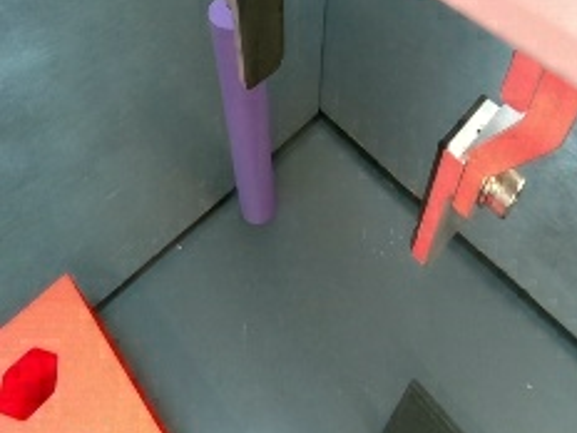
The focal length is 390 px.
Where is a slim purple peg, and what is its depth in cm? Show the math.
Location: (249, 120)
Endpoints: (224, 113), (268, 106)
Size in pixels = √((268 − 224)² + (113 − 106)²) = 45 px
Actual size ≈ 3.3 cm
Distance from the camera = focal length × actual size / size in pixels = 390 × 3.3 / 45 = 28.6 cm
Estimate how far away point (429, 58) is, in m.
0.356
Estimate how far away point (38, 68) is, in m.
0.286
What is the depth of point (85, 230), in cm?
30.4
